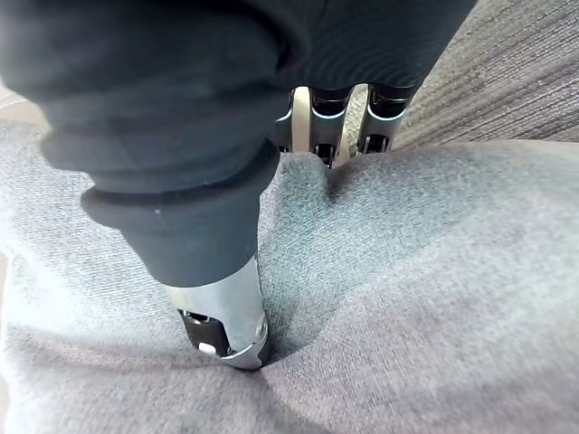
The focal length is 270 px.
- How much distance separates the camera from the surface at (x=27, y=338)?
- The surface at (x=27, y=338) sits about 0.101 m away.
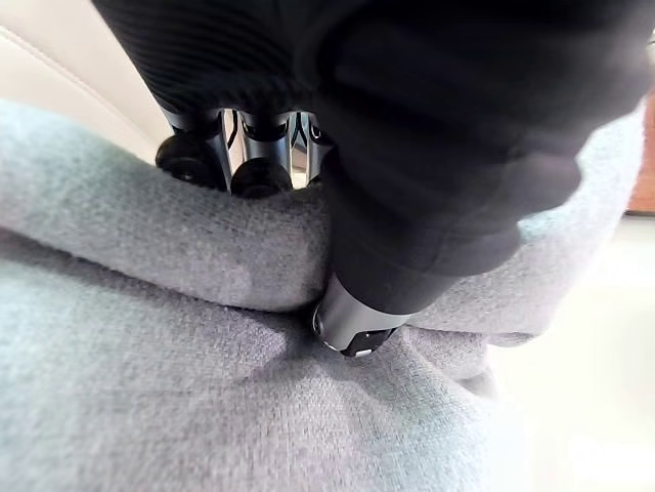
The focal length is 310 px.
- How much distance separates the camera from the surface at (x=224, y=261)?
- The surface at (x=224, y=261) sits about 0.073 m away.
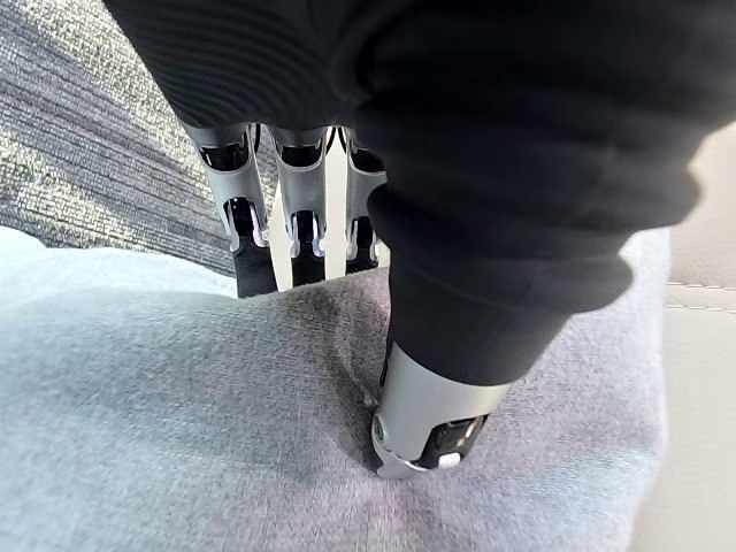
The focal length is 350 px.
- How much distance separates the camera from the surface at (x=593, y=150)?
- The surface at (x=593, y=150) sits about 0.046 m away.
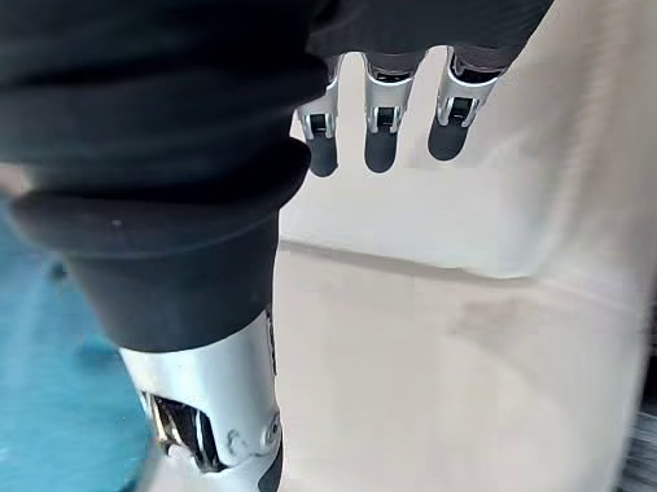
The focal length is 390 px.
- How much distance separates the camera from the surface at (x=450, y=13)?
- The surface at (x=450, y=13) sits about 0.062 m away.
